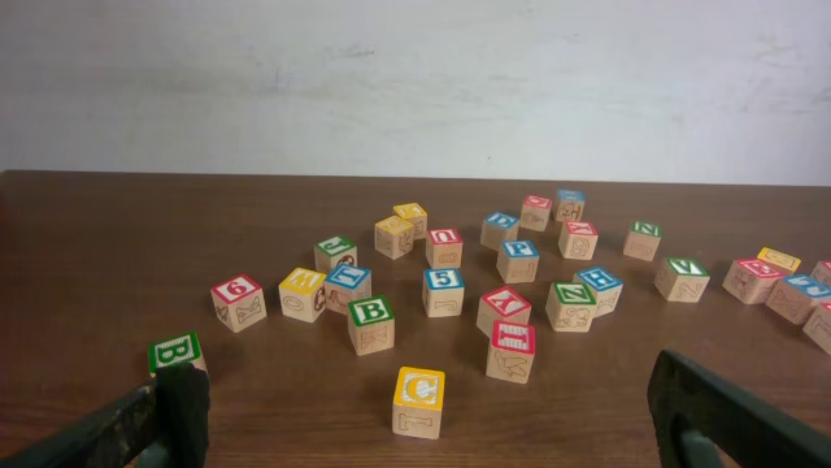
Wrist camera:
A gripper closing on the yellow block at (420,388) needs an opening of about 30 mm.
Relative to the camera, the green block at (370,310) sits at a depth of 325 mm.
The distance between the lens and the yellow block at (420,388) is 265 mm.
